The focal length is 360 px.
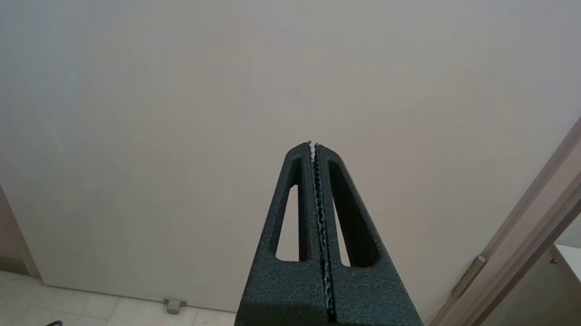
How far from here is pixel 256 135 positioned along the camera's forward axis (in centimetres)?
54.1

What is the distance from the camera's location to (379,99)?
0.494 meters

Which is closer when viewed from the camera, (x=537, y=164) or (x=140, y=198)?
(x=537, y=164)

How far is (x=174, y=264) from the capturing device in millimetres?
738

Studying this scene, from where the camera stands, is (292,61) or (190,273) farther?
(190,273)

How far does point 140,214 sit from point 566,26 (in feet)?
2.289

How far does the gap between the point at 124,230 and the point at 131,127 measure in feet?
0.818

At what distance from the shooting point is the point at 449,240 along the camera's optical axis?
2.106ft

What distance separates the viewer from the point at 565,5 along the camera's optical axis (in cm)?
41.2

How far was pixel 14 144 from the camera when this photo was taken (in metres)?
0.579

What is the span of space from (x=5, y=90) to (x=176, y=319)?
1.904 ft

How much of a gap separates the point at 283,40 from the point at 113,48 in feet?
0.769

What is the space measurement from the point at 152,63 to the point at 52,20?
138mm

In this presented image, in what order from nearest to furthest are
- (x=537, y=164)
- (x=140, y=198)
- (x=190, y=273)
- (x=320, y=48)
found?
(x=320, y=48) → (x=537, y=164) → (x=140, y=198) → (x=190, y=273)

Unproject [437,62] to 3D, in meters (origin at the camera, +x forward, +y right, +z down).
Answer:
(0.460, 0.187, -0.128)

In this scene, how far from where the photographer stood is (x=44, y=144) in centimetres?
57.6

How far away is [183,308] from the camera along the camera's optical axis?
82.3 cm

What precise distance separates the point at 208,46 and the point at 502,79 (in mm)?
384

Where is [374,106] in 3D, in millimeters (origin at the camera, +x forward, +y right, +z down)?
(501, 117, -78)

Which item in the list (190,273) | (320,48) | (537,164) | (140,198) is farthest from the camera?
(190,273)

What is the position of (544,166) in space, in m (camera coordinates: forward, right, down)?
(0.533, 0.378, 0.005)

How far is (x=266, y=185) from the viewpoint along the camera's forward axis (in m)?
0.599

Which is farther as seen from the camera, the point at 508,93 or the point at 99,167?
the point at 99,167
